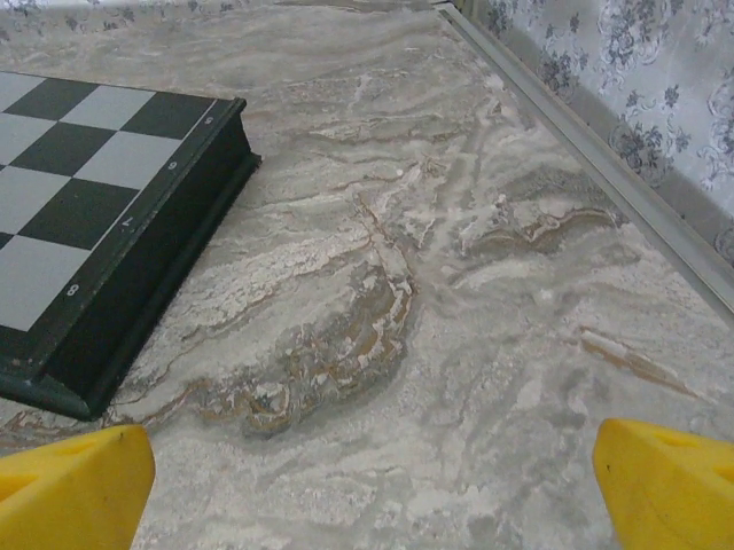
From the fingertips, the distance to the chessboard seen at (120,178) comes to 0.197 m.
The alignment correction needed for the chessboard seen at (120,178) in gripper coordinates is 0.123 m left and 0.021 m up.
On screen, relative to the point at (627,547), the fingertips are higher.
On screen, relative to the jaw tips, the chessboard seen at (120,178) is higher.
